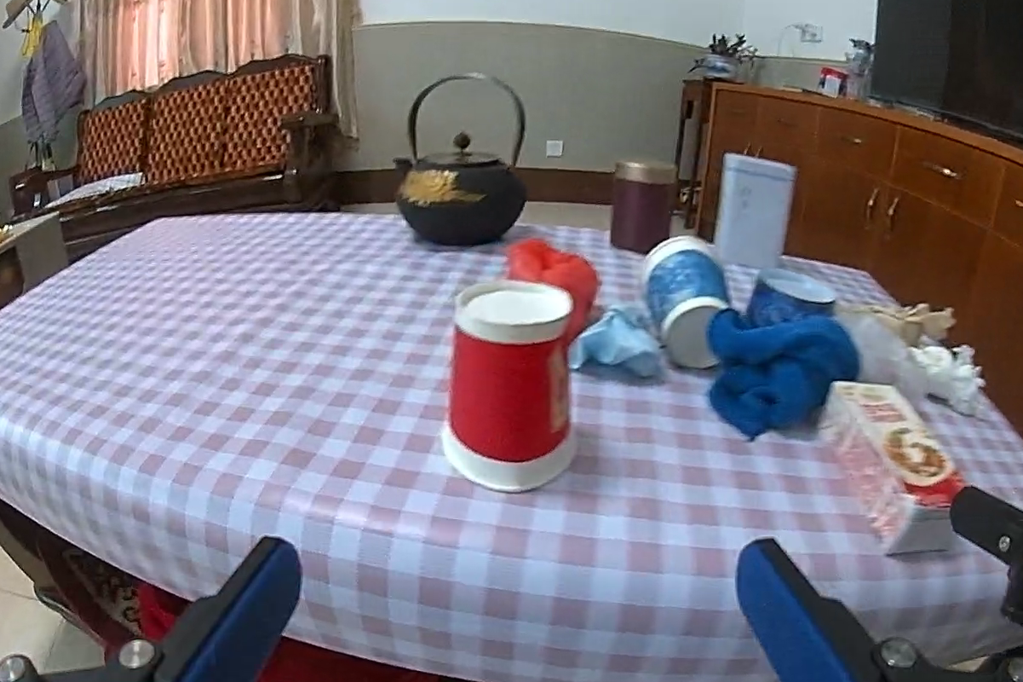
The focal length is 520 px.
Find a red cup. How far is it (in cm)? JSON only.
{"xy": [507, 432], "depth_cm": 23.2}
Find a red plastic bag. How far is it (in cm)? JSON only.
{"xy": [535, 259], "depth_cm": 34.9}
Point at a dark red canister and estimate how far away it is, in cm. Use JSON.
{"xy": [644, 187], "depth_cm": 52.4}
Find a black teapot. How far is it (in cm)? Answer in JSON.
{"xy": [459, 198], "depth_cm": 50.9}
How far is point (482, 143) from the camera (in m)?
2.497
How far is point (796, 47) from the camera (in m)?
1.787
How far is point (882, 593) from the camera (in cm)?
18.9
